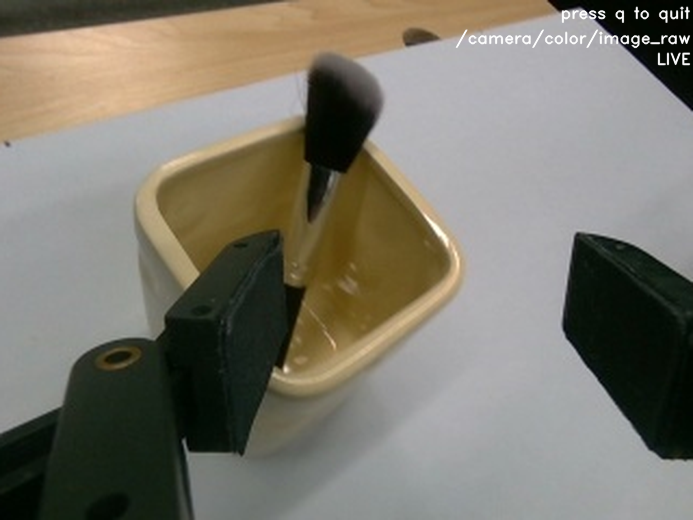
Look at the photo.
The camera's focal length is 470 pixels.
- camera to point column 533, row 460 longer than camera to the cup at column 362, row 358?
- yes
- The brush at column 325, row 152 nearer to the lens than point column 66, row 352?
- yes
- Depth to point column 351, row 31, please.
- 41.5 centimeters
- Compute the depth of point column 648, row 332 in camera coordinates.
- 7.6 centimeters
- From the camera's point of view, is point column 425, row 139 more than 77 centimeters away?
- no
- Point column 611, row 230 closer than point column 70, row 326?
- no
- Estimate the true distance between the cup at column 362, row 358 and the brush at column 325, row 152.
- 7.1 centimeters
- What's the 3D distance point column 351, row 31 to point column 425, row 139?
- 13.8 centimeters
